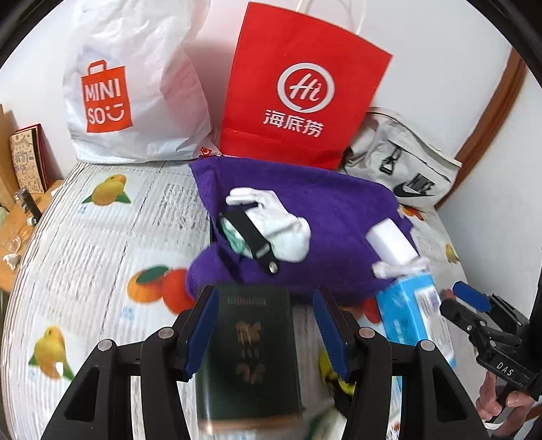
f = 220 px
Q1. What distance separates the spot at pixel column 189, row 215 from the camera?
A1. about 269 mm

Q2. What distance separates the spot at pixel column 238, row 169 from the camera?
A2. about 311 mm

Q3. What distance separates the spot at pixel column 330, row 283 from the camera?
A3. about 258 mm

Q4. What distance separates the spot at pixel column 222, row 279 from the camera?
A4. about 188 mm

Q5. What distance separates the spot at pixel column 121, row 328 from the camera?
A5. about 158 mm

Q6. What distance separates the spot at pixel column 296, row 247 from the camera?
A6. about 260 mm

